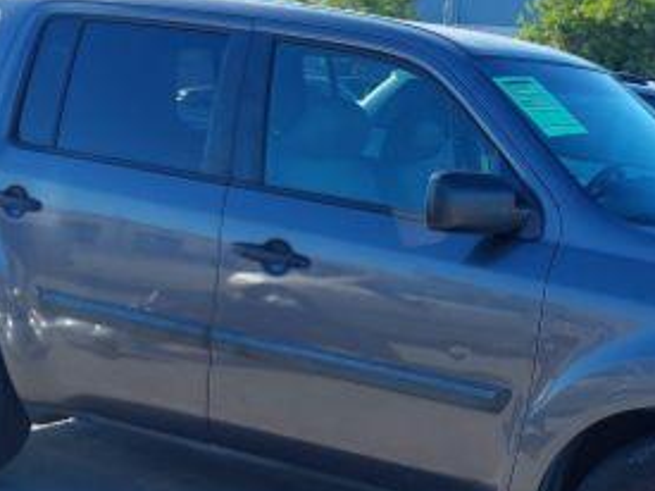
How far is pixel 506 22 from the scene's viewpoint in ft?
167

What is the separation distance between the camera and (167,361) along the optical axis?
4376 millimetres

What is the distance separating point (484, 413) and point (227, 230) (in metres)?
1.10

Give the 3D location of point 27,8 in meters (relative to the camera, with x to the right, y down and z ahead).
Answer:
(-1.14, -0.91, 4.91)

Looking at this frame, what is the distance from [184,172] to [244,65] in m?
0.43

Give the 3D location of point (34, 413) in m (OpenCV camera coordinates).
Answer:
(-1.12, 0.65, 4.87)

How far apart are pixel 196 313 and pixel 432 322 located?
3.01ft

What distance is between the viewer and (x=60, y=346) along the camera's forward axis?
4636 millimetres

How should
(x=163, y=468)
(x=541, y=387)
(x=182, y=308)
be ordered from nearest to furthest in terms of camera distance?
(x=541, y=387) → (x=182, y=308) → (x=163, y=468)

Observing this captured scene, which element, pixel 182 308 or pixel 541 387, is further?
pixel 182 308

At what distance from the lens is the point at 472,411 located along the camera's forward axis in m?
3.73

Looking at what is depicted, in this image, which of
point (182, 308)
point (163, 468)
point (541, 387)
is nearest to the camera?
point (541, 387)

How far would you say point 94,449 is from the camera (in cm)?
570

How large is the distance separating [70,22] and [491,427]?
229cm

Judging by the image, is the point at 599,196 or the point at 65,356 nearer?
the point at 599,196

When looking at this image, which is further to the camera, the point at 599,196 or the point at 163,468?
the point at 163,468

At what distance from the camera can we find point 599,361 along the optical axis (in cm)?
348

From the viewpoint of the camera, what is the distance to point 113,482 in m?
5.27

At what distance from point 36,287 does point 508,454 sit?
1941mm

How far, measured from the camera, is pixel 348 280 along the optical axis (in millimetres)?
3919

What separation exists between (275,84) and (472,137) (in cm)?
77

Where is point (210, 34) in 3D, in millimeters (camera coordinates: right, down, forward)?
(-407, -745, 4441)

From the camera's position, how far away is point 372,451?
396 centimetres
